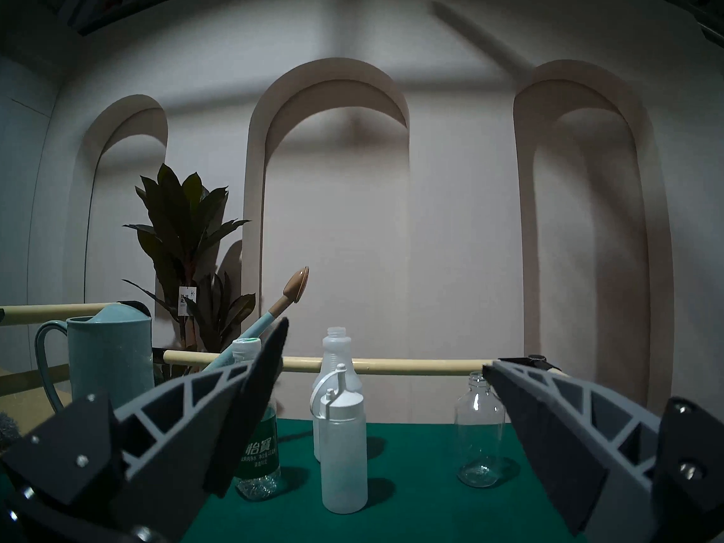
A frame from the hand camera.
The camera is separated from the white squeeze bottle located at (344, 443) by 30.8 cm.
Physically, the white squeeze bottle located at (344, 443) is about 16.3 cm in length.
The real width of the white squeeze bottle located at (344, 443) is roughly 4.9 cm.
